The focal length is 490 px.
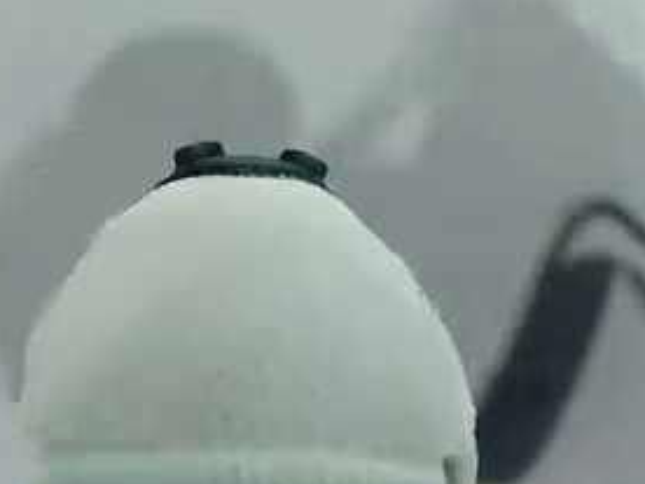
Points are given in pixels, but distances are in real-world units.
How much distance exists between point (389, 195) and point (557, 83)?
0.087m

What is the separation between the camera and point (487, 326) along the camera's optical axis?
167 mm

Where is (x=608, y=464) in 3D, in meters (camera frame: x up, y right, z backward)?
(-0.105, 0.131, -0.181)

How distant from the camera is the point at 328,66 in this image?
156 mm

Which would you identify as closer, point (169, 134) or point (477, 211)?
point (169, 134)

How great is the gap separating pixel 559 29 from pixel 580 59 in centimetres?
1.5

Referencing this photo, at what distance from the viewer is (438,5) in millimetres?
165

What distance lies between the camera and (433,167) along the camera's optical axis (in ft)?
0.535

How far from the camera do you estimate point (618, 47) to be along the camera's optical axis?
18.3cm

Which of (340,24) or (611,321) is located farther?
(611,321)

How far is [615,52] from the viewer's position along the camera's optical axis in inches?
7.19

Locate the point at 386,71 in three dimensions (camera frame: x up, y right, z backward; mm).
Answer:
(57, 23, -160)

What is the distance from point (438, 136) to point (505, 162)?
0.028 meters

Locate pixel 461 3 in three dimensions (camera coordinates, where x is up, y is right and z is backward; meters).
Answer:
(0.087, 0.055, -0.167)

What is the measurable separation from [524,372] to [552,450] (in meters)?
0.041

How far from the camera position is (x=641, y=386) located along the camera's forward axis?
18.4 cm

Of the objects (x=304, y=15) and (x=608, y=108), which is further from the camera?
(x=608, y=108)

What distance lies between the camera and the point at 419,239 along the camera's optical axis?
6.37 inches

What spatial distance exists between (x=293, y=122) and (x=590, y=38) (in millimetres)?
138

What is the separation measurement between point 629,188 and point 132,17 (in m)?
0.206

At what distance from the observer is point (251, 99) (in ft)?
0.496
